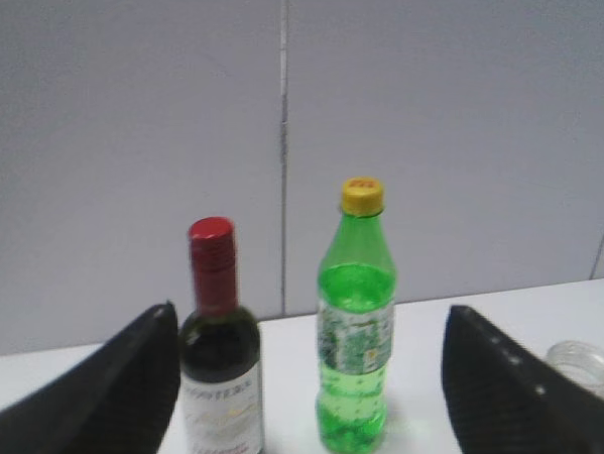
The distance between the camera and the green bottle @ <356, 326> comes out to 14.2 in.
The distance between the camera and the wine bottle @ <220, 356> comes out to 12.5 in.
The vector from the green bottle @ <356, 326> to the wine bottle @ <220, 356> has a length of 4.0 in.
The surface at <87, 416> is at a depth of 3.0 in.
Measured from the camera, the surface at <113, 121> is 17.8 in away.
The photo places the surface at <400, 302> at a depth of 24.4 in.
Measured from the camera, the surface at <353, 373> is 15.1 in away.
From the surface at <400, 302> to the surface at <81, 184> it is 15.3 in.
